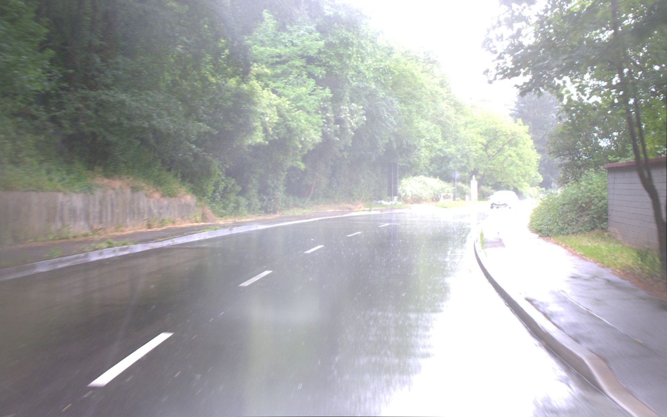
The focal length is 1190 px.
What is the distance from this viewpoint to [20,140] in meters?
25.9

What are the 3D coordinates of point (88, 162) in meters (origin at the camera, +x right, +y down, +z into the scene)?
(-6.33, -1.08, 30.96)

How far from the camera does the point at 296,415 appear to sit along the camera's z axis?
789 centimetres

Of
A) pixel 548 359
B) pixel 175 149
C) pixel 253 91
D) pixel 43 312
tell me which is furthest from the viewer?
pixel 253 91

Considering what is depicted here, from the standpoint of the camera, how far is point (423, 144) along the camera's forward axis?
2984 inches

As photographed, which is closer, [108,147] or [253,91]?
[108,147]

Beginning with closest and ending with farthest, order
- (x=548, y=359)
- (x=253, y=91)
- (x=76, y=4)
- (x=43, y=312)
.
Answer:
(x=548, y=359) < (x=43, y=312) < (x=76, y=4) < (x=253, y=91)

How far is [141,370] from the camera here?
9.85m

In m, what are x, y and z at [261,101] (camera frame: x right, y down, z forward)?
(-2.45, -3.60, 41.93)

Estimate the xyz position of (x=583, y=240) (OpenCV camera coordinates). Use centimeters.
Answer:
(563, 80, 2659)

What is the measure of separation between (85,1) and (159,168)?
6.23m

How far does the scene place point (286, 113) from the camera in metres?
43.3

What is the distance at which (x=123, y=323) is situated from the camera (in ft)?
109

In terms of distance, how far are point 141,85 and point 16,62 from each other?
14577mm

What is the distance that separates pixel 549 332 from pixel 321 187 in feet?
169

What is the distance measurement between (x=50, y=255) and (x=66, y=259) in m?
0.65

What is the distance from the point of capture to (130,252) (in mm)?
25265

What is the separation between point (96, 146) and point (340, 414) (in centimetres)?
2564

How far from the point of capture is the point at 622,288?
16757 millimetres

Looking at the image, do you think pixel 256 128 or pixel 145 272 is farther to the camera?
pixel 256 128

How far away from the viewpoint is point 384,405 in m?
8.31

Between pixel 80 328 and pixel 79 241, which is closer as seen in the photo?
pixel 79 241

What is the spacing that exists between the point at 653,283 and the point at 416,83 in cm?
5602
